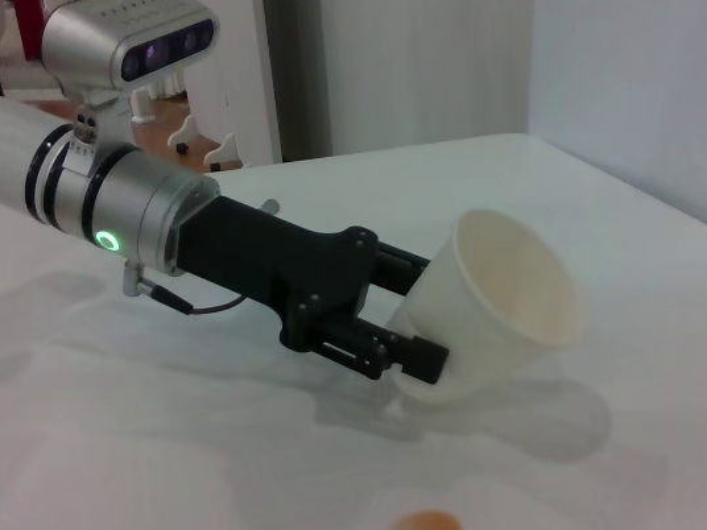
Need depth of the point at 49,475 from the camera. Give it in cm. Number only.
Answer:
37.7
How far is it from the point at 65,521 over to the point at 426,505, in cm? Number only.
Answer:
15.6
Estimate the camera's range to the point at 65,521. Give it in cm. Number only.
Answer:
35.0
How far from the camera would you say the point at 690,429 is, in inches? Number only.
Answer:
15.5
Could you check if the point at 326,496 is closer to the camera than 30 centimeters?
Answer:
Nope
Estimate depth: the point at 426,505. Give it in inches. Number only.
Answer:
13.8
